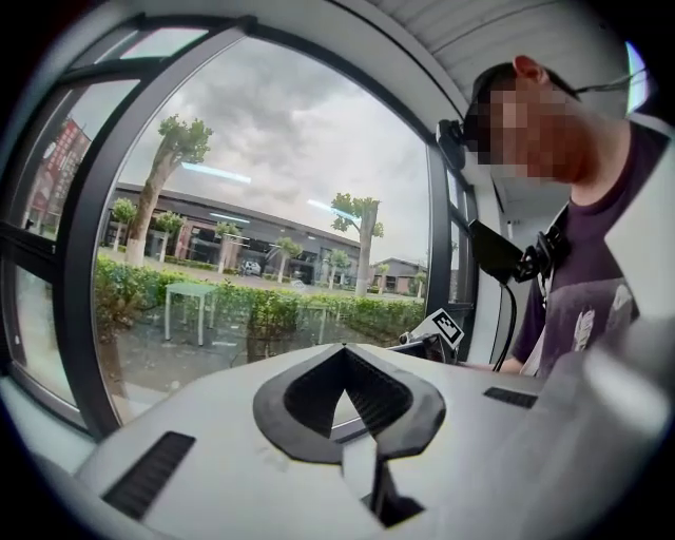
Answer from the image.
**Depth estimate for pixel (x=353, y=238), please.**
74.0 cm

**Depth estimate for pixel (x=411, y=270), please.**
93.8 cm

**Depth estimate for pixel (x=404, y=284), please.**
91.2 cm

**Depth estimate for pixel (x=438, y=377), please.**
6.1 cm

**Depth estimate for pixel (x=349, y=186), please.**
71.1 cm

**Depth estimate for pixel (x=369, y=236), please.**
78.3 cm

